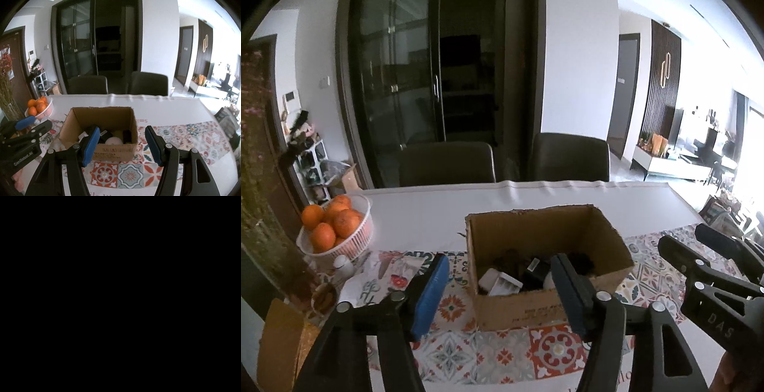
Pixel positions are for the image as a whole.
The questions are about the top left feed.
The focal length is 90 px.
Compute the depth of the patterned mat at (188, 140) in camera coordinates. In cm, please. It's 35.1 centimeters away.
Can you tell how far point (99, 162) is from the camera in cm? Around 29.9 centimeters.
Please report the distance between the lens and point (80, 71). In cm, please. Around 151.8 centimeters.
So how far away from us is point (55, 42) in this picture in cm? It's about 105.8 centimeters away.
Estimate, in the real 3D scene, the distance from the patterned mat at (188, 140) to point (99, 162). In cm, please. That's roughly 42.4 centimeters.
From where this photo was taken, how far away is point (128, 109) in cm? Roughly 33.0 centimeters from the viewpoint.
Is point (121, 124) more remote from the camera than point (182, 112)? no
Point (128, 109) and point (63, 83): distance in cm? Somewhere around 182.1 centimeters.
